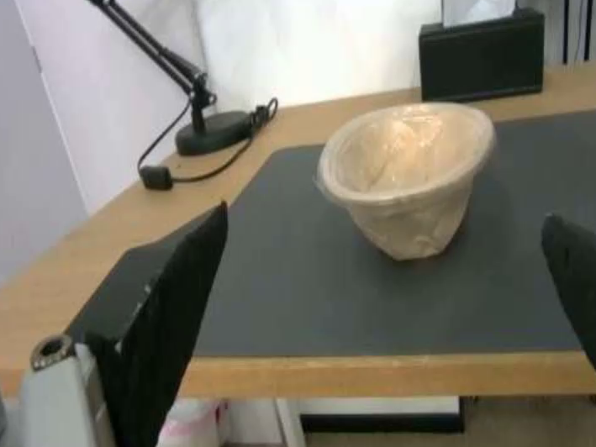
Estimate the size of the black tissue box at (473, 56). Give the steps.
Physical span ≈ 19.5 cm
Edge pixels: (420, 64), (543, 48)
Span in pixels = sqrt((543 - 420)^2 + (64 - 48)^2) = 124 px
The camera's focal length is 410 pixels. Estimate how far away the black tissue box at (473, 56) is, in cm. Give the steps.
Depth = focal length * physical span / span in pixels = 410 * 19.5 / 124 = 64.5 cm
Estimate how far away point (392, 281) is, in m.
0.345
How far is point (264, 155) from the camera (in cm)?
65.4
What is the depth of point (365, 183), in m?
0.401
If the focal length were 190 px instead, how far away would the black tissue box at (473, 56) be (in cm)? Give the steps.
Depth = focal length * physical span / span in pixels = 190 * 19.5 / 124 = 29.9 cm
